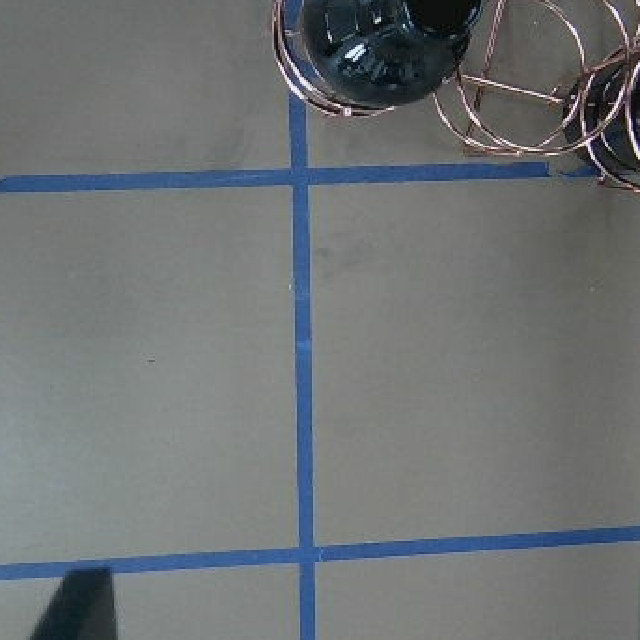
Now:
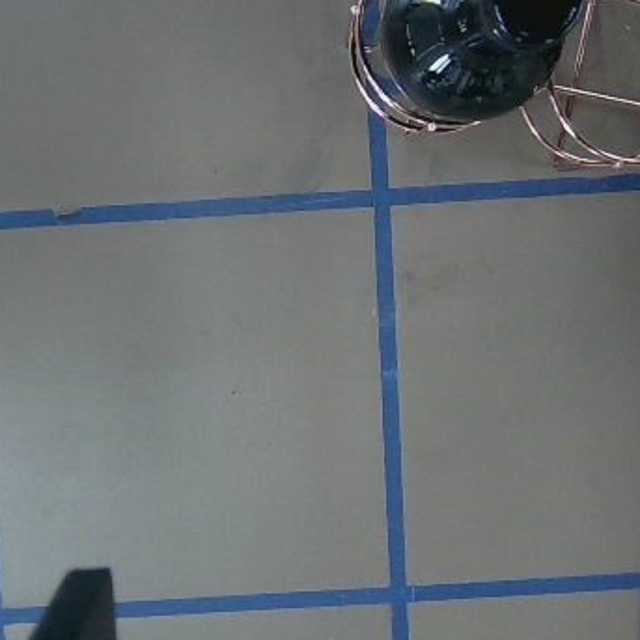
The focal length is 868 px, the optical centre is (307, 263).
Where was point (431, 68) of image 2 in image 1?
[348, 55]
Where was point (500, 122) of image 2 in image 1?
[413, 108]
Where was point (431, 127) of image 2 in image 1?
[347, 112]
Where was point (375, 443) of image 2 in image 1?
[289, 410]
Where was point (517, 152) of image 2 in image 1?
[429, 137]
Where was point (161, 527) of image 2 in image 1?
[78, 490]
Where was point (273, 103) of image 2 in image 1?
[197, 81]
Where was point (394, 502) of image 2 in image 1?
[305, 467]
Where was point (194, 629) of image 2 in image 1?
hidden
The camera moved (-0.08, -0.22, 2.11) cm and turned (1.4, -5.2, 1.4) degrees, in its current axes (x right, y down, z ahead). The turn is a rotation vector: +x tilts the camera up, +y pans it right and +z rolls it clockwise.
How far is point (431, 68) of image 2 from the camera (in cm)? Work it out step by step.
In image 1: (348, 55)
Lens distortion: small
Without the rotation = (348, 55) rotated by (-1.4, 5.2, -1.4) degrees = (422, 74)
Disparity in x = 422 - 431 = -9 px, too small to triangulate
Depth ≈ 33.5 cm
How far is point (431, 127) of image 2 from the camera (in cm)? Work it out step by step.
In image 1: (347, 112)
Lens distortion: small
Without the rotation = (347, 112) rotated by (-1.4, 5.2, -1.4) degrees = (423, 131)
Disparity in x = 423 - 431 = -8 px, too small to triangulate
Depth ≈ 40.3 cm
